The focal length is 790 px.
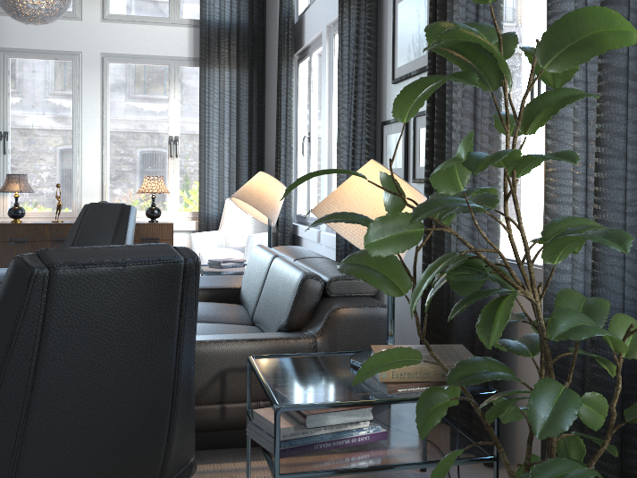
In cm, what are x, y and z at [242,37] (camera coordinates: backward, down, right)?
(-715, -182, -69)

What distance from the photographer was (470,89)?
270 cm

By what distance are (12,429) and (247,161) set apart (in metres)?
5.79

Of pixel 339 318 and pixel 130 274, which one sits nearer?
pixel 130 274

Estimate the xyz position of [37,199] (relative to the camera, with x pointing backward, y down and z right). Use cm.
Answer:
(-705, -35, -243)

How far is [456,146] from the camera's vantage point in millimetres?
2865

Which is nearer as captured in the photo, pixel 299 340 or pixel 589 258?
pixel 589 258

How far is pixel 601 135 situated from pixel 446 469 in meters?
0.90

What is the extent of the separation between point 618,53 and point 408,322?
7.12ft

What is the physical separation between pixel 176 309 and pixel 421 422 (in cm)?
58

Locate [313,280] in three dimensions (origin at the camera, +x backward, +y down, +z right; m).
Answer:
(-2.88, 0.15, -0.02)

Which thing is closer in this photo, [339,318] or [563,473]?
[563,473]

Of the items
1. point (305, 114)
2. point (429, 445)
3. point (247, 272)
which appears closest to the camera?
point (429, 445)

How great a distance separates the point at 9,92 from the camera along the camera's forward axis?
6919 millimetres

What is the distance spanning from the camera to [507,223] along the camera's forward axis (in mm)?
1419

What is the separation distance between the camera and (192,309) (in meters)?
1.71

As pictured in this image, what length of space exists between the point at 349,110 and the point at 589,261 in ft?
8.44

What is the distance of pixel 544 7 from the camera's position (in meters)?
2.55

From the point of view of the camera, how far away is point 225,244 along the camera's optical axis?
7129 millimetres

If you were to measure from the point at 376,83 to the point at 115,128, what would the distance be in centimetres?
360

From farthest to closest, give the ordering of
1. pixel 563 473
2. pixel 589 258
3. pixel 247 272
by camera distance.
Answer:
pixel 247 272 > pixel 589 258 > pixel 563 473

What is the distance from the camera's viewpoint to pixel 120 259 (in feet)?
5.15

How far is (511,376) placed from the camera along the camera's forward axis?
1.40 metres
